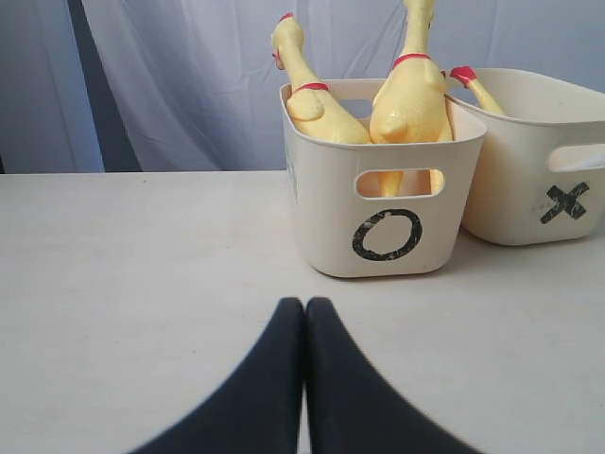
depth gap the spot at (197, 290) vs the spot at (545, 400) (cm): 10.9
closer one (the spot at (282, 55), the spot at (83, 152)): spot at (282, 55)
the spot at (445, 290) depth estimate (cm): 44.8
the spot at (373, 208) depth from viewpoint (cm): 42.0
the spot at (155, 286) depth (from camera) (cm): 45.2
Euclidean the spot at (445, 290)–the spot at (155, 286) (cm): 28.0
